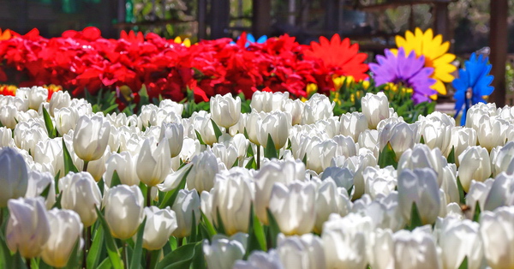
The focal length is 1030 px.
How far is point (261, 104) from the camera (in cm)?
194.7
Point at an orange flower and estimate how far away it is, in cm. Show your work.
Pixel: (339, 56)
Edges: (311, 44), (367, 68)
Apparent span = sqrt((367 - 311)**2 + (68 - 44)**2) = 61 px
Actual span ~ 18.1 cm
Distance from the camera = focal length * actual span / apparent span = 1030 * 18.1 / 61 = 305.6 cm
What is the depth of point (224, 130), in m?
1.834
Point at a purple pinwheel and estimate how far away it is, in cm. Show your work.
Pixel: (404, 73)
Edges: (376, 58), (436, 92)
Apparent span = sqrt((436 - 376)**2 + (92 - 58)**2) = 69 px
Actual span ~ 19.2 cm
Distance from the camera = focal length * actual span / apparent span = 1030 * 19.2 / 69 = 286.6 cm
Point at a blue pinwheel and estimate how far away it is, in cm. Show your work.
Pixel: (472, 85)
Edges: (461, 124), (483, 56)
Apparent span = sqrt((483 - 461)**2 + (124 - 56)**2) = 71 px
Actual span ~ 18.9 cm
Distance from the camera = focal length * actual span / apparent span = 1030 * 18.9 / 71 = 274.2 cm
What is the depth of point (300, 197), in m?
1.354
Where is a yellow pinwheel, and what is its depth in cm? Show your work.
Pixel: (430, 55)
Edges: (409, 31), (452, 80)
Apparent span = sqrt((452 - 409)**2 + (80 - 31)**2) = 65 px
Actual span ~ 18.9 cm
Distance from the camera = focal length * actual span / apparent span = 1030 * 18.9 / 65 = 299.5 cm
